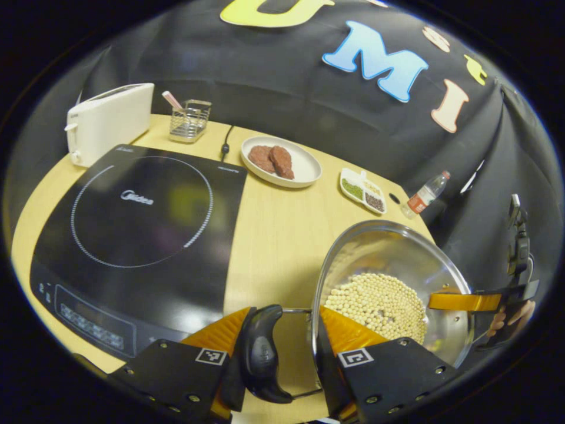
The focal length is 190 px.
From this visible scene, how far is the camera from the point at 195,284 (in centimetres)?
15.9

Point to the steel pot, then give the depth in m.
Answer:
(397, 264), 0.230 m

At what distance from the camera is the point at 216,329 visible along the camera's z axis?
88 mm

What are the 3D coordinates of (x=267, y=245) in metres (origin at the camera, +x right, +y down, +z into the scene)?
(-0.023, 0.058, 0.282)

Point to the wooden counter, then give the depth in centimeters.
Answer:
(273,229), 31.0 centimeters

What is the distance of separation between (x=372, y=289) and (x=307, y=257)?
0.12 m

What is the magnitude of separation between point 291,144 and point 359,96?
13.50 inches

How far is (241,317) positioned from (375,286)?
18.4 cm

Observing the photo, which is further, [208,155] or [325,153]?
[325,153]

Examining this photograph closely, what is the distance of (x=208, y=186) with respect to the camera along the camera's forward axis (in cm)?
25.9

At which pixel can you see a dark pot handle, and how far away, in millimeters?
(262, 354), 70 millimeters

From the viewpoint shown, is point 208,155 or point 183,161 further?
point 208,155

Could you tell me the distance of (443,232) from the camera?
756mm

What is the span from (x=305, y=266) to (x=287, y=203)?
0.15m

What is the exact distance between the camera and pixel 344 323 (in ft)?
0.32

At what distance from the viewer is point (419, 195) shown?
1.683 ft

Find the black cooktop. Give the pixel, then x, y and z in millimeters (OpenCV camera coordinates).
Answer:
[144, 229], at (-158, 22, 173)

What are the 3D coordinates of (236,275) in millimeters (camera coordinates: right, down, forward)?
(-60, 93, 226)

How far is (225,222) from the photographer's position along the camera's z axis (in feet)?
0.75

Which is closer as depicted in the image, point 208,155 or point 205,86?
point 208,155

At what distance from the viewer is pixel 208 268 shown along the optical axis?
0.582ft
